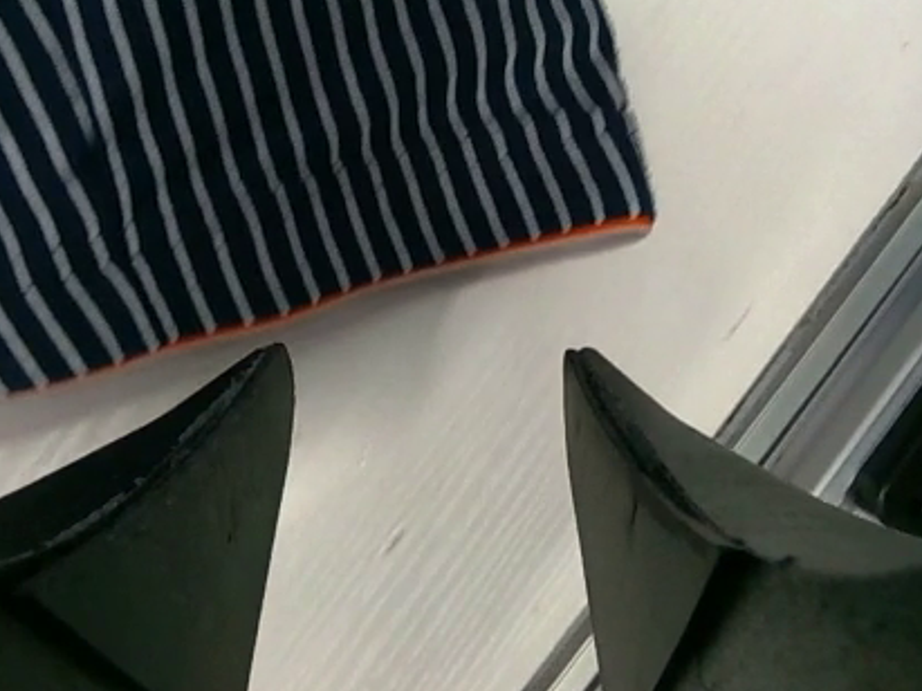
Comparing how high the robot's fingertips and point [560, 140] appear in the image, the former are lower.
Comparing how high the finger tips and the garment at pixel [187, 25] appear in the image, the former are lower.
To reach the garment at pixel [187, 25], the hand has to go left.
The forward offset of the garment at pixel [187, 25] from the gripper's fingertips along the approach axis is 1.8 in.
